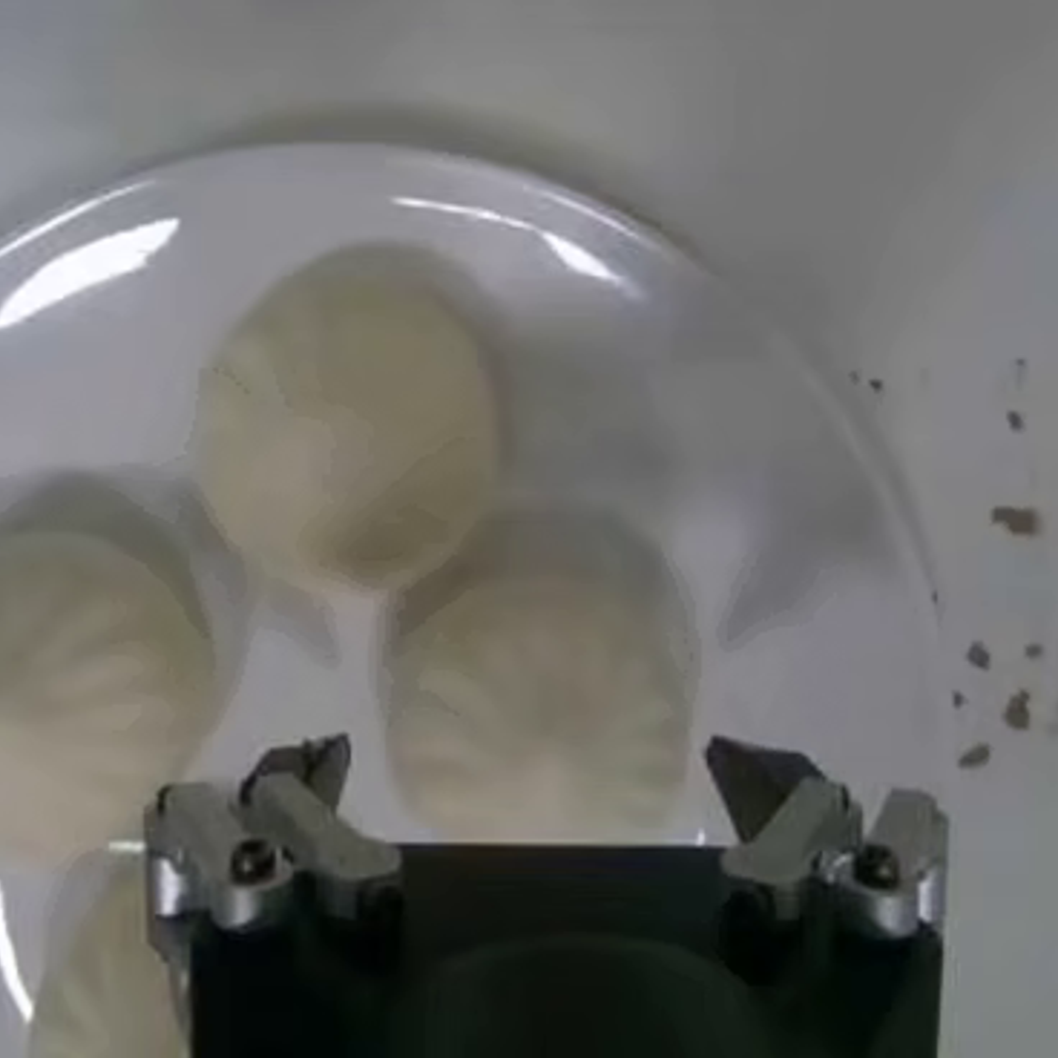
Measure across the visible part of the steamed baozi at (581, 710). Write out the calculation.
Actual size: about 8.0 cm
Endpoints: (389, 710), (688, 710)
Size in the image = 688 - 389 = 299 px
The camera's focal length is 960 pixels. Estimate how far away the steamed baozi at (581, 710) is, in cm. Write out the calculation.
Distance from the camera = focal length * actual size / size in the image = 960 * 8.0 / 299 = 25.7 cm
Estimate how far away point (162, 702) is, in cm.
23.0
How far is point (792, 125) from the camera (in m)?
0.279
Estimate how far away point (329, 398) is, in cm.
24.2
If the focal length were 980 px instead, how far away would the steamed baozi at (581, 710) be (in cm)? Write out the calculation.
Distance from the camera = focal length * actual size / size in the image = 980 * 8.0 / 299 = 26.2 cm
